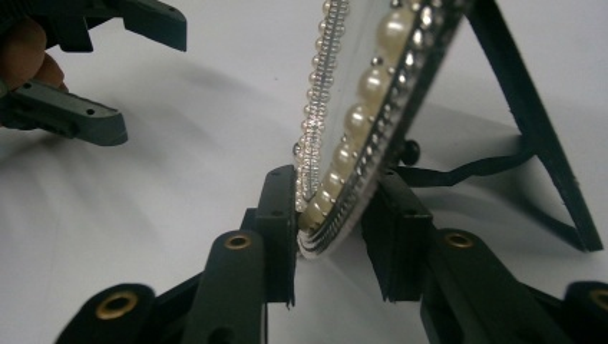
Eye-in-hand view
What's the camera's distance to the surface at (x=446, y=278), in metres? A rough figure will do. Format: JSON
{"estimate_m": 0.06}

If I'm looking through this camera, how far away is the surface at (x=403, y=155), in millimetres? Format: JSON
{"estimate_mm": 166}

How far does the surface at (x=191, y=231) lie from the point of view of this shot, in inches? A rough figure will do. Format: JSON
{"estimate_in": 6}

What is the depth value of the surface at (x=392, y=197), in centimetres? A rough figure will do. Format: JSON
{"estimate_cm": 8}

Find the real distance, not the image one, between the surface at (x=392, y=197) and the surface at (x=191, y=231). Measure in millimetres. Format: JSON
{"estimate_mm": 119}

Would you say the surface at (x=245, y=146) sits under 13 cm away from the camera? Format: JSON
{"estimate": false}

